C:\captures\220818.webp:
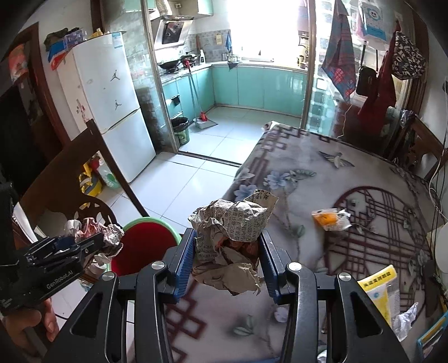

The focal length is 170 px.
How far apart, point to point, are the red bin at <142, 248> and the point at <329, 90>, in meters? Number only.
1.255

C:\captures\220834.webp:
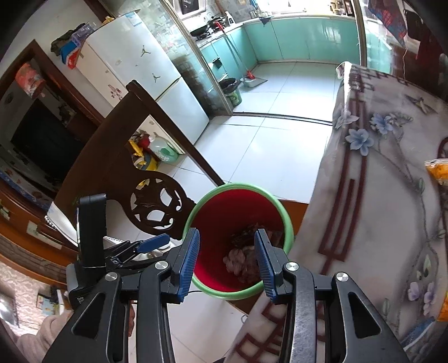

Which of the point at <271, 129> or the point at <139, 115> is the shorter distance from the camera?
point at <139, 115>

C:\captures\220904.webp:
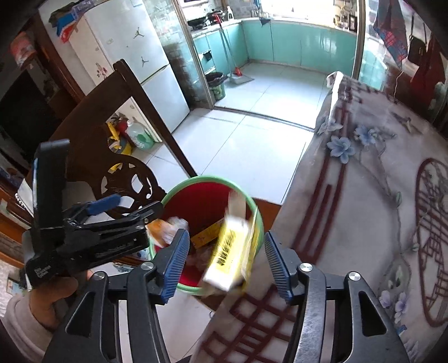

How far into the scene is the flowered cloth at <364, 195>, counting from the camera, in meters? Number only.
0.209

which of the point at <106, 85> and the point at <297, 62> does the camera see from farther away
point at <297, 62>

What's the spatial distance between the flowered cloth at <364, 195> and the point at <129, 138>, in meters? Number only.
1.786

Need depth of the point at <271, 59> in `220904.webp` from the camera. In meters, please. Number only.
1.967

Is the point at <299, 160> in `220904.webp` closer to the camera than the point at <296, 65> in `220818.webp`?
Yes

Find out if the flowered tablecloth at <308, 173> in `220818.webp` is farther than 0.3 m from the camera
Yes

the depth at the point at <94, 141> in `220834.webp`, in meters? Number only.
0.286

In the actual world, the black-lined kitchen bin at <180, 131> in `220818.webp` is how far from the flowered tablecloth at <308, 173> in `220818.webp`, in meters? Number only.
1.646

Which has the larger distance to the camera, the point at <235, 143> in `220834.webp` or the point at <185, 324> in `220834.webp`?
point at <235, 143> in `220834.webp`

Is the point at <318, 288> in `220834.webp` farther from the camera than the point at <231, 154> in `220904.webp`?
No

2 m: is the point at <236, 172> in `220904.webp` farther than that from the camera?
No

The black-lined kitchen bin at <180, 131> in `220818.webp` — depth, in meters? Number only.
1.794

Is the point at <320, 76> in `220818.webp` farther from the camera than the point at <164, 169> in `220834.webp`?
No

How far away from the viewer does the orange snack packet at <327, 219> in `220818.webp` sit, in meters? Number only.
0.303

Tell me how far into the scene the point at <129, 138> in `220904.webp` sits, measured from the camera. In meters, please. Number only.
1.472

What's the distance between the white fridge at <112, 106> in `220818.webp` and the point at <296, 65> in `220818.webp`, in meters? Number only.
2.414

